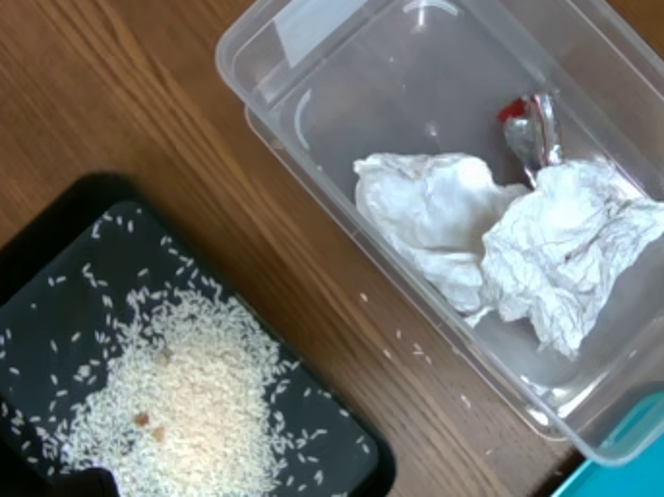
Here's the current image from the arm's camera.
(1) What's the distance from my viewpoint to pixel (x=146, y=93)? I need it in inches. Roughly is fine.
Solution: 18 inches.
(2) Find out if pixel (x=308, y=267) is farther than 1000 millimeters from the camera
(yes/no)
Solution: No.
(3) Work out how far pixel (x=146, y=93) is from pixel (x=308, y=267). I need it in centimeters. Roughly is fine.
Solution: 16 centimeters.
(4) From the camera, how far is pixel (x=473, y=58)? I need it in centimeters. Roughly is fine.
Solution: 45 centimeters.
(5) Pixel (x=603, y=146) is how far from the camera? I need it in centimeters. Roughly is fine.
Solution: 43 centimeters.
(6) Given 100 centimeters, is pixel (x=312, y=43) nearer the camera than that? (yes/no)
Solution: Yes.
